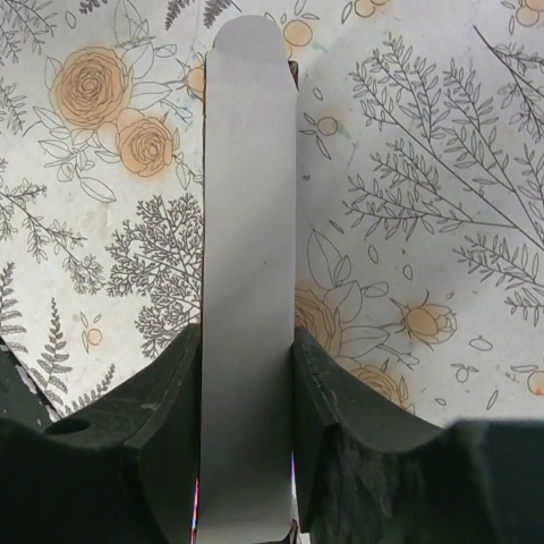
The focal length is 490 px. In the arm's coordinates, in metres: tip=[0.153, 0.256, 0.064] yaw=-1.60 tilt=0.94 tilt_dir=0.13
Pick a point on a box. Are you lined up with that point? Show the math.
Box: at (249, 204)
Where the gripper would land if lowered vertically: (246, 337)
Offset right in the image ≈ 0.007 m
Offset up in the image ≈ 0.035 m
Image right, in the arm's axes = (cos(yaw), sin(yaw)) = (cos(-1.60), sin(-1.60)) = (-0.029, -1.000)
Image up, in the arm's axes = (-sin(yaw), cos(yaw)) = (1.000, -0.029)
Move = offset right · image right + offset up · image up = 0.007 · (-0.029, -1.000) + 0.035 · (1.000, -0.029) = (0.035, -0.008) m
Target = tip + move = (0.153, 0.256) + (0.035, -0.008) = (0.188, 0.248) m
Length of the move = √(0.035² + (-0.008)²) = 0.036 m
Lined up (within 0.02 m)? 0.036 ≥ 0.02, so no
